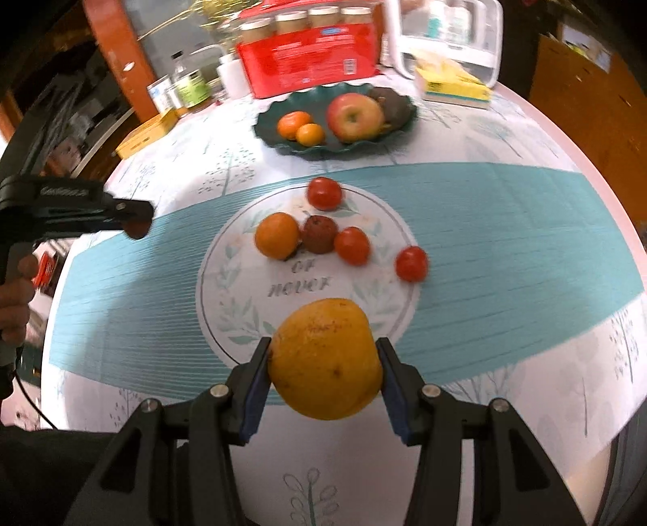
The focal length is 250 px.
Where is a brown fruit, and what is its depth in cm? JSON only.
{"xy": [319, 234], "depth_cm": 19.6}
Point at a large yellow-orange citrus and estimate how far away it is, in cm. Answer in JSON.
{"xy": [325, 357], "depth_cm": 9.0}
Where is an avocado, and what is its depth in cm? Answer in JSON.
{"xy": [390, 105], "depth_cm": 26.5}
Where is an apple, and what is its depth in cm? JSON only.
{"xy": [354, 116], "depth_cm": 23.7}
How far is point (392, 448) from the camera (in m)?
0.134
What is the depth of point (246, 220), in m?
0.249
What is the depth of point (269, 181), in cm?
27.3
